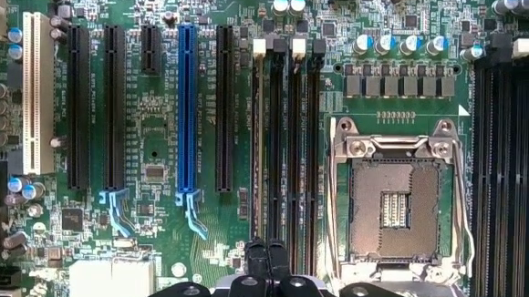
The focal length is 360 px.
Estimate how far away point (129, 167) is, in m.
0.20
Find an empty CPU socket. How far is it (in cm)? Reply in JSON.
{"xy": [394, 204], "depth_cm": 19.9}
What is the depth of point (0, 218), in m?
0.20
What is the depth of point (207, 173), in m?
0.20
